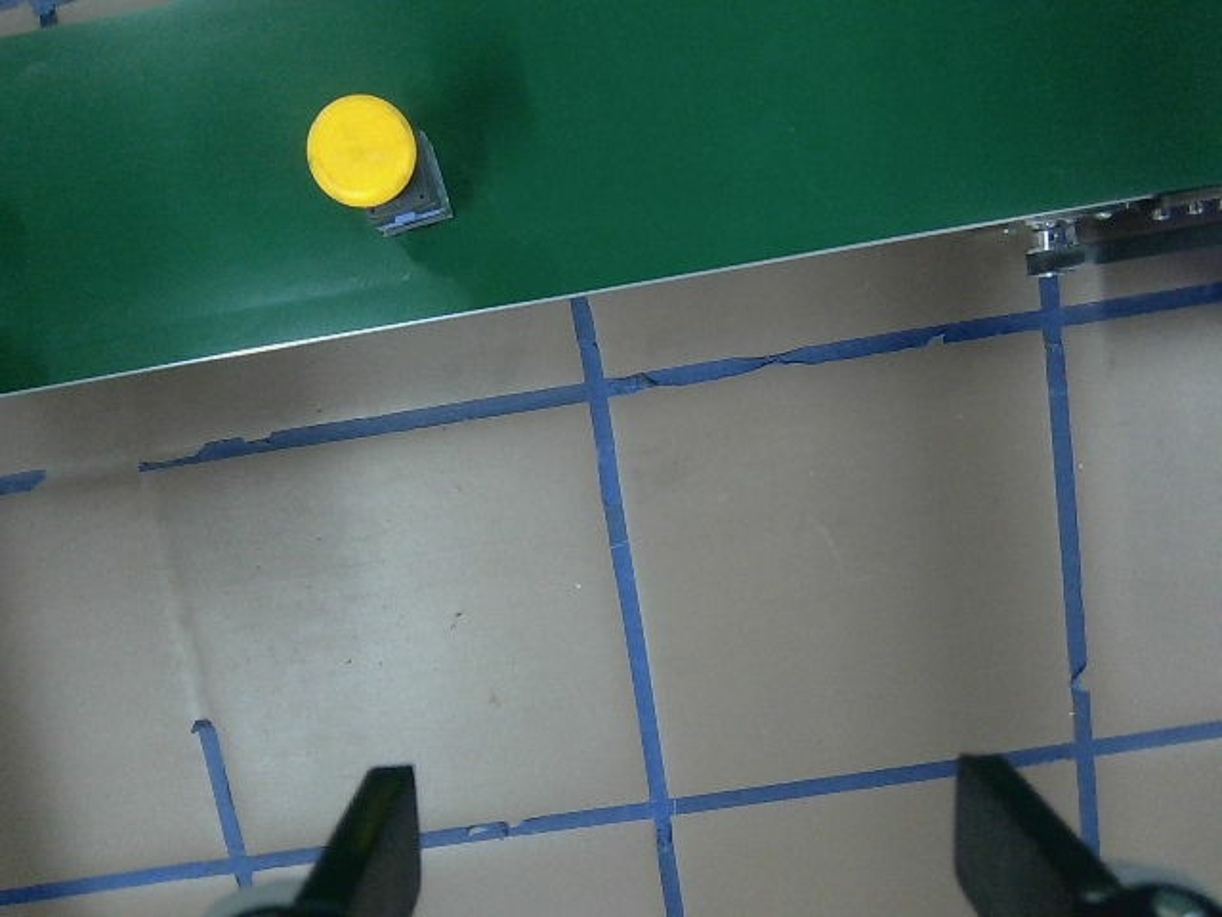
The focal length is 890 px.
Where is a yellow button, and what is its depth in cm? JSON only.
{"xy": [363, 142], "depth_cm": 33.6}
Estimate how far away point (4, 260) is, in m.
0.39
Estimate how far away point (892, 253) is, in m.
0.46
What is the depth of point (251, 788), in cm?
50.5
